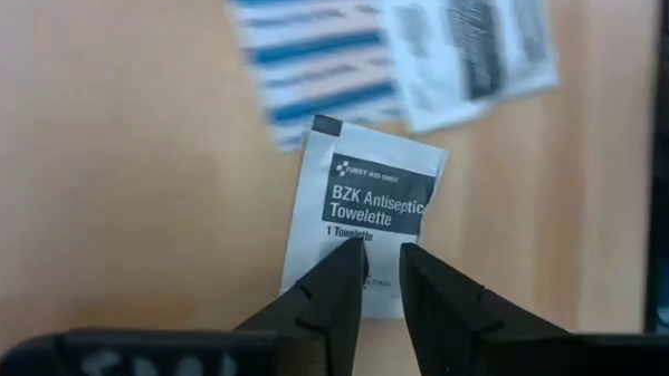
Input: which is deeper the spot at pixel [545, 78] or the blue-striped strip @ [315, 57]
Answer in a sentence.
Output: When the spot at pixel [545, 78] and the blue-striped strip @ [315, 57] are compared by camera distance, the farther is the spot at pixel [545, 78].
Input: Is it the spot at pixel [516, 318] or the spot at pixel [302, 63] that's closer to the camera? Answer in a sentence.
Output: Of the spot at pixel [516, 318] and the spot at pixel [302, 63], the one in front from the camera's view is the spot at pixel [516, 318].
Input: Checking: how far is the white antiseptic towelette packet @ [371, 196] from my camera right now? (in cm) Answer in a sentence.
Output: The depth of the white antiseptic towelette packet @ [371, 196] is 10.3 cm.
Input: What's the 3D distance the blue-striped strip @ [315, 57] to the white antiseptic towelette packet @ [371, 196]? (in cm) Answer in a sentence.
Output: The Euclidean distance from the blue-striped strip @ [315, 57] to the white antiseptic towelette packet @ [371, 196] measures 4.0 cm.
